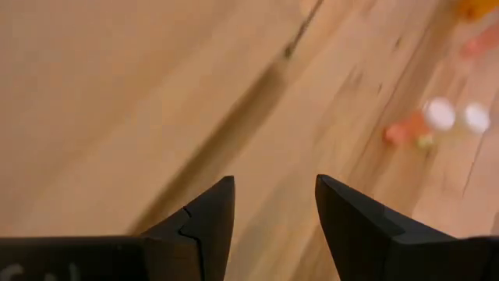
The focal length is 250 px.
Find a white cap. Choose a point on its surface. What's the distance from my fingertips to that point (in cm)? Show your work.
Where the fingertips would meet: at (275, 187), depth ≈ 11.0 cm
White cap: at (439, 110), depth ≈ 21.8 cm
Forward = object depth − fingertip depth = 21.8 − 11.0 = 10.8 cm
Right of the fingertips ≈ 15.3 cm
Down from the fingertips ≈ -4.7 cm
Straight-line distance = √(forward² + right² + down²) = √(10.8² + 15.3² + (-4.7)²) = 19.3 cm
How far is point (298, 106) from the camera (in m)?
0.258
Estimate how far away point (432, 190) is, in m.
0.266
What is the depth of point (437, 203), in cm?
26.2
